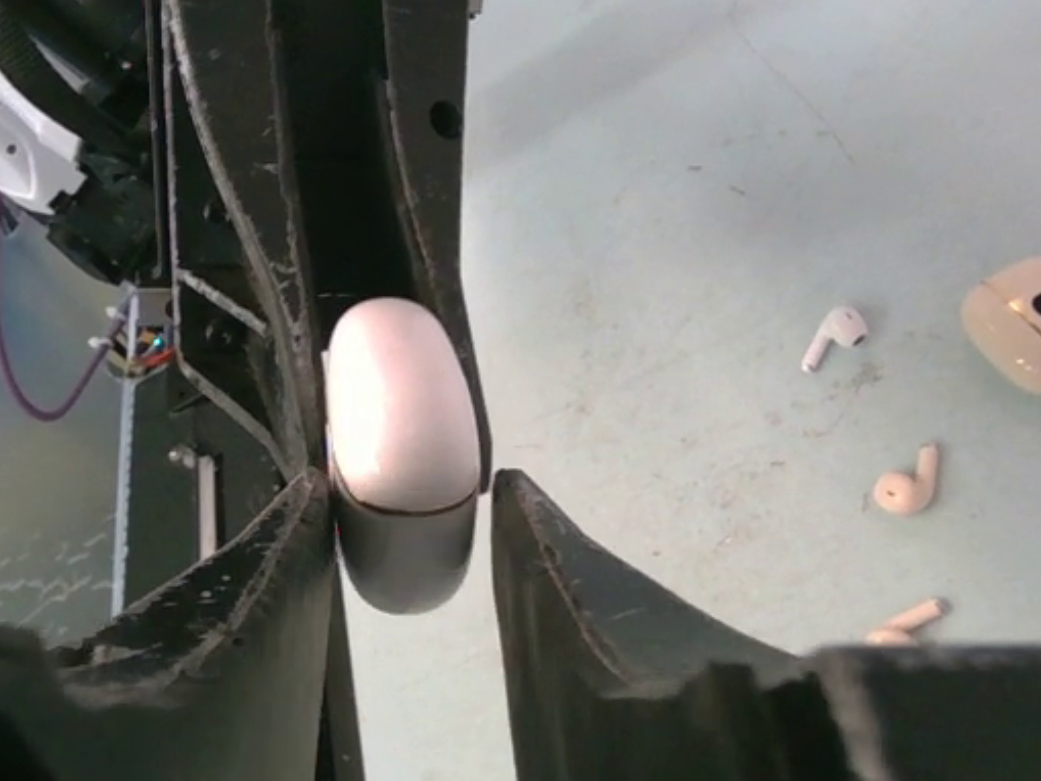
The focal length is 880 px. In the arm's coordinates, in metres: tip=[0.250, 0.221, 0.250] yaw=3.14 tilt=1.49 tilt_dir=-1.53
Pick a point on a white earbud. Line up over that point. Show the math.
White earbud: at (902, 489)
Going straight down, the gripper lands at: (410, 482)
Gap right in the image ≈ 0.076 m
Gap up in the image ≈ 0.079 m
Image right, in the arm's axes = (cos(yaw), sin(yaw)) = (cos(3.14), sin(3.14)) = (-1.000, 0.002)
Image up, in the arm's axes = (-sin(yaw), cos(yaw)) = (-0.002, -1.000)
Move = gap right × image right + gap up × image up = 0.076 × (-1.000, 0.002) + 0.079 × (-0.002, -1.000) = (-0.076, -0.079) m
Goal = tip + move = (0.250, 0.221) + (-0.076, -0.079) = (0.174, 0.142) m
Distance to move = √((-0.076)² + (-0.079)²) = 0.110 m
Already lined up (within 0.02 m)? 0.110 ≥ 0.02, so no
